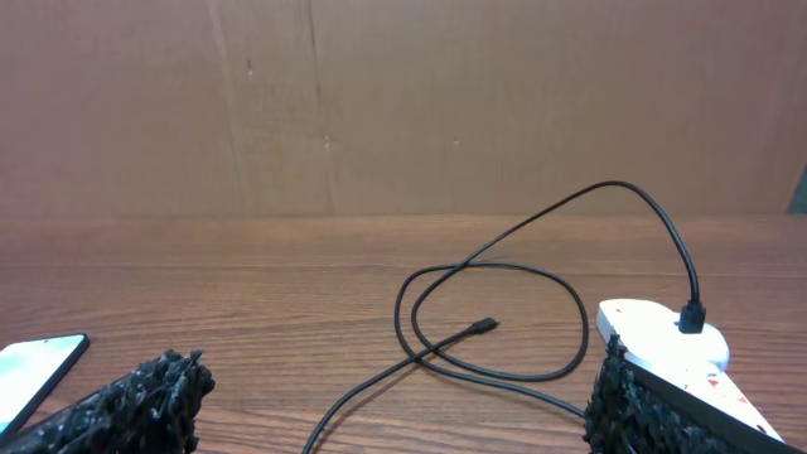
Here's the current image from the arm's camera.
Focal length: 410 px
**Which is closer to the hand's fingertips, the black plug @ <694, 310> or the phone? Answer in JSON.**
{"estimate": "black plug"}

